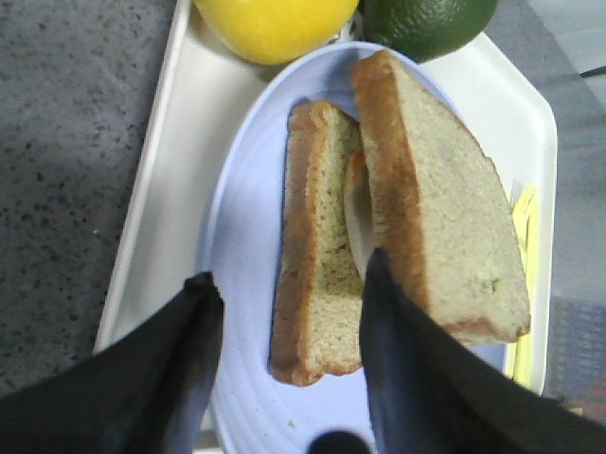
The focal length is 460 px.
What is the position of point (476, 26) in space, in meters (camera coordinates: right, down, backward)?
(0.088, -0.092, -0.239)

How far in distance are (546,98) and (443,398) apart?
1.534ft

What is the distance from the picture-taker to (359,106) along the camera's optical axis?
0.620 feet

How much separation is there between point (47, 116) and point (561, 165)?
0.484 metres

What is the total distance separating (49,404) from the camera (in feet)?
0.210

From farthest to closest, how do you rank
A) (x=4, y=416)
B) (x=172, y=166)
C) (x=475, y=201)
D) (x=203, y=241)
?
(x=475, y=201)
(x=172, y=166)
(x=203, y=241)
(x=4, y=416)

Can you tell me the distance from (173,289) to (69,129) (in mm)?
68

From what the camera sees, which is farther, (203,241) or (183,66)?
(183,66)

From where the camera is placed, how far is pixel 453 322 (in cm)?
16.7

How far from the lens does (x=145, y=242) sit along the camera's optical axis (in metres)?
0.170

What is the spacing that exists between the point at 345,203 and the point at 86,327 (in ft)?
0.352

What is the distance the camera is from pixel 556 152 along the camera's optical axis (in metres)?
0.479

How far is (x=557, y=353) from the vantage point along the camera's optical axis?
45.7cm

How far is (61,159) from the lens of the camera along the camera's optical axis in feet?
0.500

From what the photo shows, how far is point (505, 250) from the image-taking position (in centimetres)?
23.4

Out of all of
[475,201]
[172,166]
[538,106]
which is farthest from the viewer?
[538,106]

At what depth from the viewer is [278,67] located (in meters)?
0.217

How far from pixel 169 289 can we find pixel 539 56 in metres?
0.435

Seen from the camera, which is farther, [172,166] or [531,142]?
[531,142]

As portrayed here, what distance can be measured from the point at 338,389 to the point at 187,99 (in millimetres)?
148

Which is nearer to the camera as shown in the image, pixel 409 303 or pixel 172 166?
pixel 409 303

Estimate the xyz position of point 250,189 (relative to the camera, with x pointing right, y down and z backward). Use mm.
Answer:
(-22, -7, -191)

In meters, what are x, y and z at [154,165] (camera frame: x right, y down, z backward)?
(-0.052, -0.014, -0.163)
